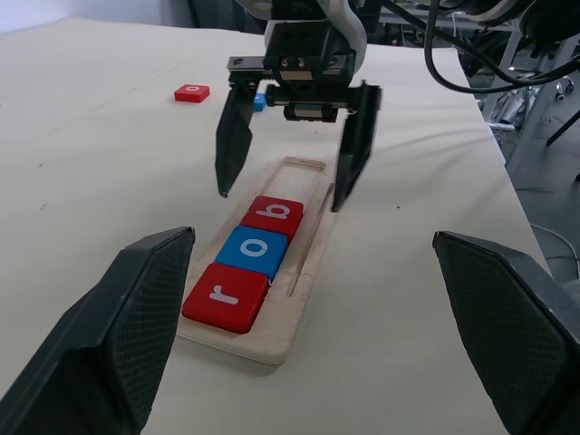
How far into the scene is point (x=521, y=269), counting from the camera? roughly 7 cm
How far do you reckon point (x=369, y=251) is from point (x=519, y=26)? roughly 23 cm
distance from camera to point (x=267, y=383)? roughly 15 cm
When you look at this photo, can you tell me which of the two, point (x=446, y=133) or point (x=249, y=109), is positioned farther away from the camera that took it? point (x=446, y=133)
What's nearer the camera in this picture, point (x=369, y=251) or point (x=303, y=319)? point (x=303, y=319)
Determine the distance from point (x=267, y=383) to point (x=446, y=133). roughly 32 cm
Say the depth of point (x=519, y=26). roughly 29 cm
